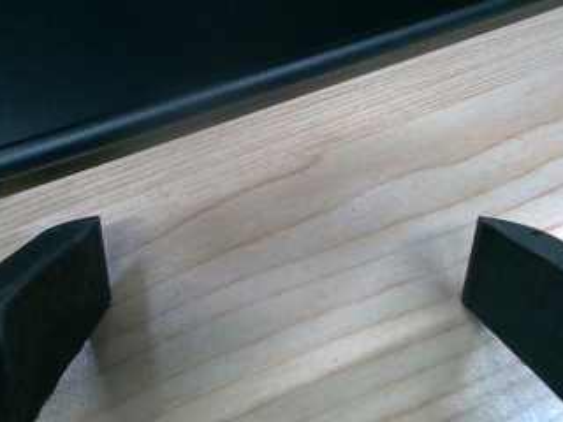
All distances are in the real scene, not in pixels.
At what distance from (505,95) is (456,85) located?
18 millimetres

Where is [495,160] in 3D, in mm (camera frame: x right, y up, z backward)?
(71, 17, -134)

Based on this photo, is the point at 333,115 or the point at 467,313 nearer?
the point at 467,313

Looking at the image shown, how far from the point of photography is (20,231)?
106 millimetres

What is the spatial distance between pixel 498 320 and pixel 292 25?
12.1 cm

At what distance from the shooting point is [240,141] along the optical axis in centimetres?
12.9

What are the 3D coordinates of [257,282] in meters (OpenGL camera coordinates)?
(-0.007, -0.020, -0.108)

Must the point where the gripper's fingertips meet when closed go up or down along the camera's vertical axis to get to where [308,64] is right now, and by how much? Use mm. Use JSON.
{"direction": "up", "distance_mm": 54}

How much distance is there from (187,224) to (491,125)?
4.38 inches

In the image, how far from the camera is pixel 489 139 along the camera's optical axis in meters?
0.14

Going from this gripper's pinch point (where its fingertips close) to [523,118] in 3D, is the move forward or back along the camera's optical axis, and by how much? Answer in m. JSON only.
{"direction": "forward", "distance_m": 0.031}

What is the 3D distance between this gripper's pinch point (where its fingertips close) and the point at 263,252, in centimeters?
0.8

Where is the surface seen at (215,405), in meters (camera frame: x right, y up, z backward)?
(-0.016, -0.048, -0.092)

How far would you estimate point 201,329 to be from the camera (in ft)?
0.33

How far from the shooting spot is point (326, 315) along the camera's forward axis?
4.14 inches

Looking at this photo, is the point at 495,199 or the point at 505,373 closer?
the point at 505,373

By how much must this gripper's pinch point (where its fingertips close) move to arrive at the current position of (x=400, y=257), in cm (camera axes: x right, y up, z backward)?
(3.5, -0.7, -0.2)

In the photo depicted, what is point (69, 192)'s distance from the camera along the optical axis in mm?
113

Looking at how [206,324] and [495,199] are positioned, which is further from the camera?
[495,199]

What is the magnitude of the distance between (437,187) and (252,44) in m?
0.08

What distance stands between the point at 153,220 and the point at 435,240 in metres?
0.09

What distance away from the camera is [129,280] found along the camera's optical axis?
10.4cm

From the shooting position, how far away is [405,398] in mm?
97

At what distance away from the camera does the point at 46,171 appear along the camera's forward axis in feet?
0.38
